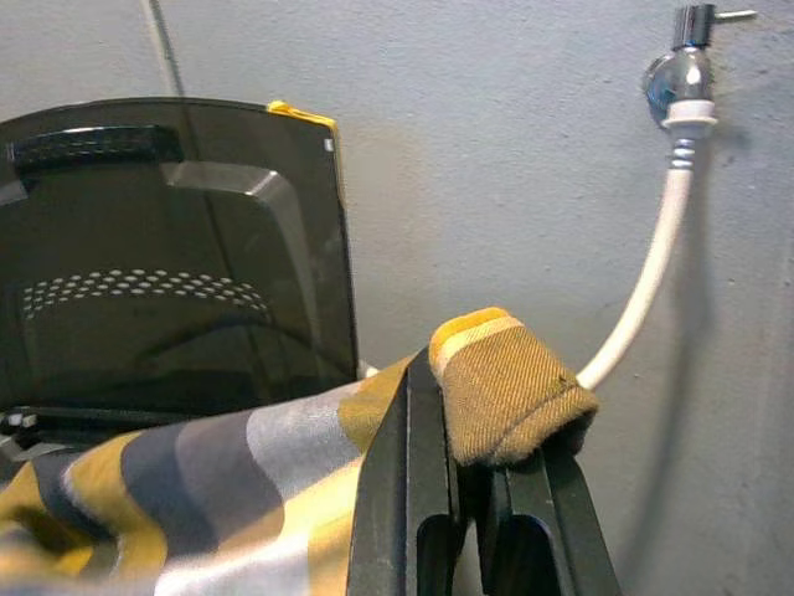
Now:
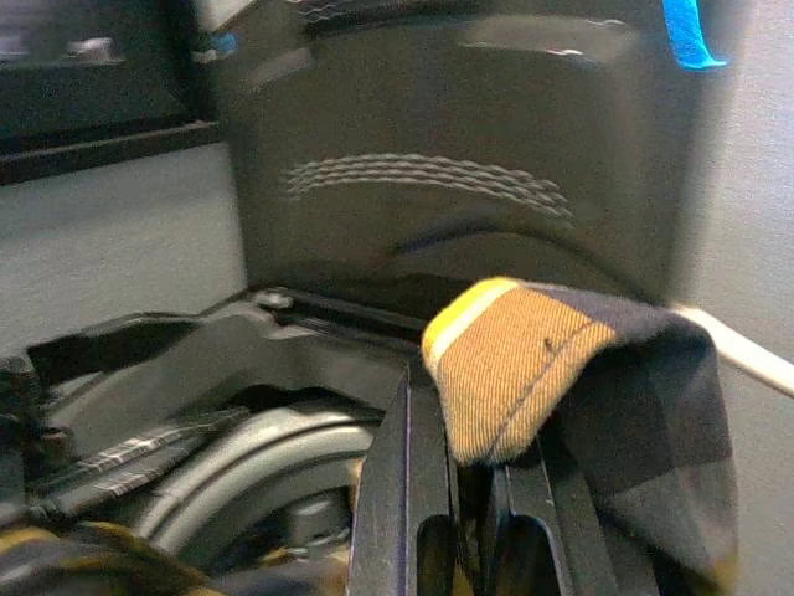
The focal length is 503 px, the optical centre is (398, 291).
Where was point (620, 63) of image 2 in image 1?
[276, 200]
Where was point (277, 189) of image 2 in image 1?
[9, 309]
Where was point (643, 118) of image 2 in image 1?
[300, 237]
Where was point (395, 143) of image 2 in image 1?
[118, 261]
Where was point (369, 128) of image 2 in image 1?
[93, 250]
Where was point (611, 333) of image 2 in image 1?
moved
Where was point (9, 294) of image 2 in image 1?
out of view
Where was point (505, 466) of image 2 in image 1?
on the gripper
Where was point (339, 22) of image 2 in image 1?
[50, 161]
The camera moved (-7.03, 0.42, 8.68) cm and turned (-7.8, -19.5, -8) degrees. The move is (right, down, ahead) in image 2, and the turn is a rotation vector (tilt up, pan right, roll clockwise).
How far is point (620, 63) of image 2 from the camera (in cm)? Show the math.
Same point in image 1: (276, 200)
Lens distortion: small
Corrected for the turn = (276, 200) rotated by (7.8, 19.5, 8) degrees = (467, 125)
Disparity in x = 467 - 620 = -153 px
Pixels from centre = 467 - 398 = 69 px
Depth = (focal length * move right - pixels from centre * move ahead) / disparity = (503 * (-7.03) - 69 * 8.68) / (-153) = (-3536.09 - 598.92) / (-153) = -4135.01 / (-153) = 27.0 cm
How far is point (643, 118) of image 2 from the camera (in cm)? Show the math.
Same point in image 1: (300, 237)
Lens distortion: small
Corrected for the turn = (300, 237) rotated by (7.8, 19.5, 8) degrees = (486, 165)
Disparity in x = 486 - 643 = -157 px
Pixels from centre = 486 - 398 = 88 px
Depth = (focal length * move right - pixels from centre * move ahead) / disparity = (503 * (-7.03) - 88 * 8.68) / (-157) = (-3536.09 - 763.84) / (-157) = -4299.93 / (-157) = 27.4 cm
